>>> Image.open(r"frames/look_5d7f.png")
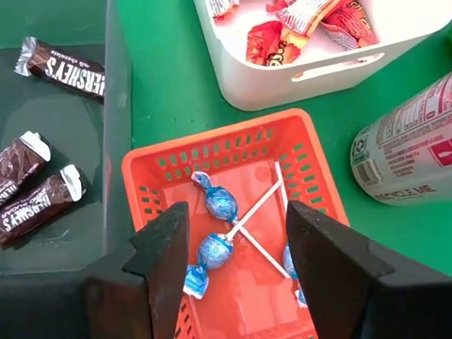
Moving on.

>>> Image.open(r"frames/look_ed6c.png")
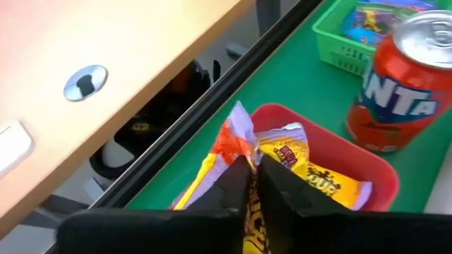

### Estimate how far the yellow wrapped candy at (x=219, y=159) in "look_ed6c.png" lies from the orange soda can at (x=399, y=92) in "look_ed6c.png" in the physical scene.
0.140 metres.

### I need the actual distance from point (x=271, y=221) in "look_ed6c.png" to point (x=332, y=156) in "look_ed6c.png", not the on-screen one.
0.141 metres.

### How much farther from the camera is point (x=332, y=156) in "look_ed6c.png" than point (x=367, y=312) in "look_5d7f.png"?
0.138 metres.

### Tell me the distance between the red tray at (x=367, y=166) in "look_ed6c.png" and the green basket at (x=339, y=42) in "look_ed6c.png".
0.151 metres.

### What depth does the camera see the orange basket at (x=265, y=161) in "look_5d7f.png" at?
0.229 metres.

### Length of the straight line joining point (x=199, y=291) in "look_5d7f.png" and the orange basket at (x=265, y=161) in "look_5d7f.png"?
0.102 metres.

